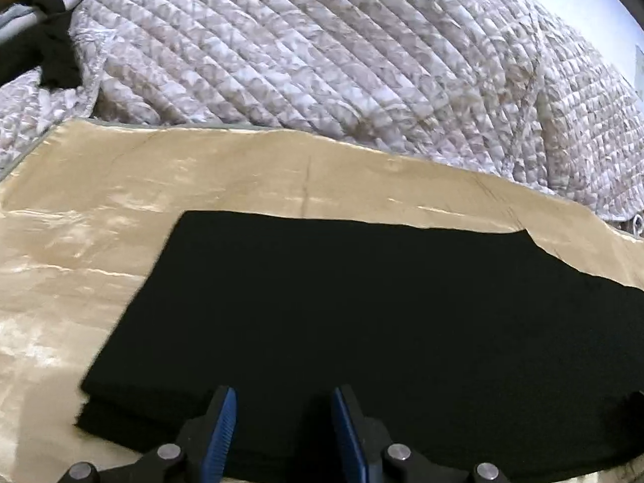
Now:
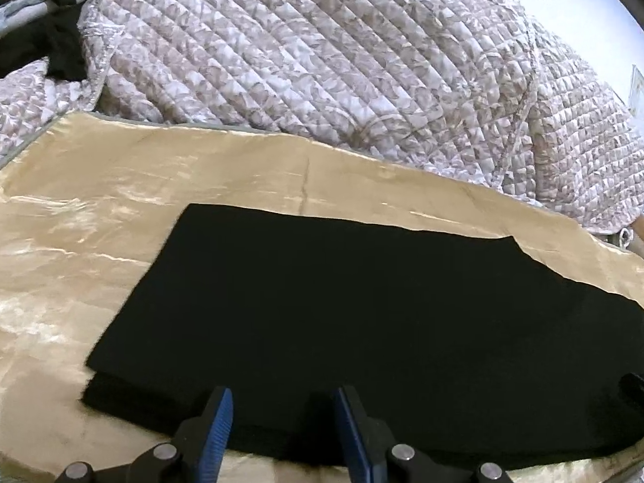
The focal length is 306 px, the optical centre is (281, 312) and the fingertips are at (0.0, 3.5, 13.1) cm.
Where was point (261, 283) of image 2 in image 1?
[259, 294]
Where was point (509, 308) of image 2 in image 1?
[523, 309]
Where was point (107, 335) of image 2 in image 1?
[102, 356]
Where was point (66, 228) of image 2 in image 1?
[62, 242]
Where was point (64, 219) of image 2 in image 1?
[61, 233]
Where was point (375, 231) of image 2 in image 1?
[380, 230]
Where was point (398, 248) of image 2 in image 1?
[404, 247]
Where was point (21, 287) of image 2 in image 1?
[18, 307]
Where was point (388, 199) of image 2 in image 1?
[396, 194]
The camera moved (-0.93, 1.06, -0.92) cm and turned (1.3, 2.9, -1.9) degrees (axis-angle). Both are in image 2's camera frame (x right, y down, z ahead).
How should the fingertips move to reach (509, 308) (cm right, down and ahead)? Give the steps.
Same point in image 1: (523, 309)
Lens distortion: too large to triangulate
Depth ≈ 18.3 cm
Right of the camera ≈ 17.1 cm
Down from the camera ≈ -0.3 cm
From the fingertips = (right, down, depth) - fingertips = (17.1, -0.3, 18.3) - (0.0, 3.5, 13.1) = (17.1, -3.8, 5.2) cm
Between the fingers? no
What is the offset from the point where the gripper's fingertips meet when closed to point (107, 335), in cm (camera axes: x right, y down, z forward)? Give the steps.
Same point in image 1: (102, 356)
Lens distortion: too large to triangulate
Depth ≈ 14.0 cm
Right of the camera ≈ -9.0 cm
Down from the camera ≈ 1.2 cm
From the fingertips = (right, down, depth) - fingertips = (-9.0, 1.2, 14.0) - (0.0, 3.5, 13.1) = (-9.0, -2.3, 0.9) cm
Between the fingers? no
